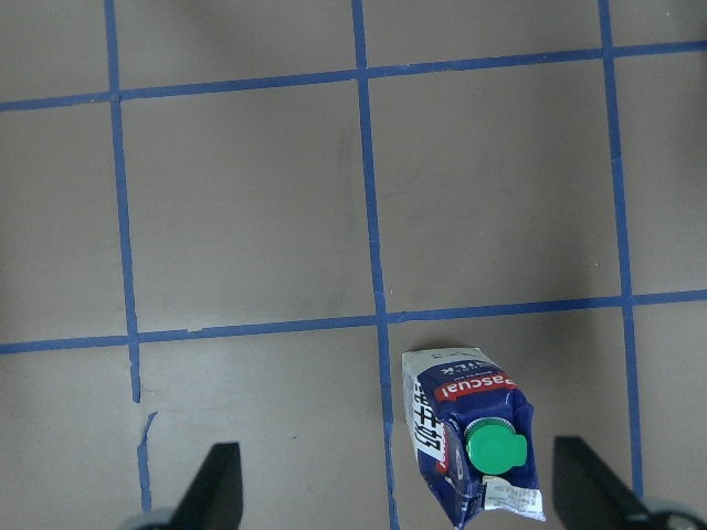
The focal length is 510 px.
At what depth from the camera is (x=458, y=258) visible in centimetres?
49.6

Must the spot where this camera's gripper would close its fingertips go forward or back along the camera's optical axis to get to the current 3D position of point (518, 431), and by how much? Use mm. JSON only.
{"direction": "forward", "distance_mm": 158}

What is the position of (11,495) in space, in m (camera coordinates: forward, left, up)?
(0.511, 0.346, -0.231)

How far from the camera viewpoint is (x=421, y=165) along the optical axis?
49.5cm

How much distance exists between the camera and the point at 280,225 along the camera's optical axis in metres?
0.499

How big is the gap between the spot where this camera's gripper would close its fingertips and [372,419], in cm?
35.3

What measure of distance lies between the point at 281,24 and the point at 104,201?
0.796ft

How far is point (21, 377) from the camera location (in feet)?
1.667

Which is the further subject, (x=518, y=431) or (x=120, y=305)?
(x=120, y=305)

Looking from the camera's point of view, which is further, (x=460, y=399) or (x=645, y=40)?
(x=645, y=40)

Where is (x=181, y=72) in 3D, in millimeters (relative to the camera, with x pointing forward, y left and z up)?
(497, 169, 187)

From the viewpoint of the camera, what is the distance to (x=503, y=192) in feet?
1.619

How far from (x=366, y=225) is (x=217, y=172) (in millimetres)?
154

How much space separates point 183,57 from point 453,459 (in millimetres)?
432

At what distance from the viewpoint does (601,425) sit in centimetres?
49.7

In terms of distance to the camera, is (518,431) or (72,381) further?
(72,381)

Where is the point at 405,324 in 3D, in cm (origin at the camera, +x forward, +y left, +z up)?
(49.8, -4.9, -5.7)

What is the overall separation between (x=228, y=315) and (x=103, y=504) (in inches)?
8.97

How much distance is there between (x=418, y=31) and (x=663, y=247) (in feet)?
1.029

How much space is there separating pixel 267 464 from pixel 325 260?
0.208 meters

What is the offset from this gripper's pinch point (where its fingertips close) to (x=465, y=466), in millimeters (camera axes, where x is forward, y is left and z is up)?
(151, -55, -64)

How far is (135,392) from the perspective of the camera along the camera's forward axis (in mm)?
506

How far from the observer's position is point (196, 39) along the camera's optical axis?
496 mm

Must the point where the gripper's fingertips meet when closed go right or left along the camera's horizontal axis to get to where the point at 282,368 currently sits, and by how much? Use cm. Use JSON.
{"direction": "left", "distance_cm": 8.4}

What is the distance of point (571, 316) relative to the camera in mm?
495
